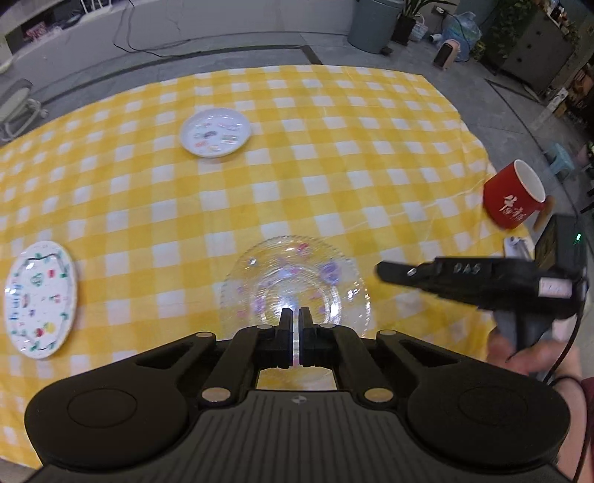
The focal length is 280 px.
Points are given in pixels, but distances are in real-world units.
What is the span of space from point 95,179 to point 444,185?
1.550ft

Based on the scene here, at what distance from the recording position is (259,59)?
1.030m

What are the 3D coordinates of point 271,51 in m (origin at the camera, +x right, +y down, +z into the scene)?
(-0.130, -0.930, 1.074)

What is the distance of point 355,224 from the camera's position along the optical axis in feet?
0.991

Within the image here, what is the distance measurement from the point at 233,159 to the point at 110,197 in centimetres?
15.8

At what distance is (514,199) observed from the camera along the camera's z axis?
0.297 metres

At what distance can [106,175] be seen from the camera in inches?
10.96

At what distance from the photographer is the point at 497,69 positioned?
1.543 meters

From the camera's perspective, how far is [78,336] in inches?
8.03

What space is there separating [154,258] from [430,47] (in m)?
2.251

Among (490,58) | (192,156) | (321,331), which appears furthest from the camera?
(490,58)

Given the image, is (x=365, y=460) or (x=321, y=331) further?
(x=321, y=331)

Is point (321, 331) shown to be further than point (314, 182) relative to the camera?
No

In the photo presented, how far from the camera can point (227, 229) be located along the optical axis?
0.903 ft

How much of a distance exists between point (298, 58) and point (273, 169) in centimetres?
109.2

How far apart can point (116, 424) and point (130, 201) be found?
288 millimetres

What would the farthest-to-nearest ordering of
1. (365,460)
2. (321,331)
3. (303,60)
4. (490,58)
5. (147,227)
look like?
(490,58)
(303,60)
(147,227)
(321,331)
(365,460)

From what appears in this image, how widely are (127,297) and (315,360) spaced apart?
0.721 ft

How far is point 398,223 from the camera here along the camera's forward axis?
31.2 centimetres

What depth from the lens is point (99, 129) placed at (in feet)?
1.003

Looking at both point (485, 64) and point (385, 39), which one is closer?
point (385, 39)

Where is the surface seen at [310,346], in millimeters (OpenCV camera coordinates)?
(5, 37, 97)

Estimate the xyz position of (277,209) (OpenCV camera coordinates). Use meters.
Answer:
(-0.023, -0.040, 0.294)
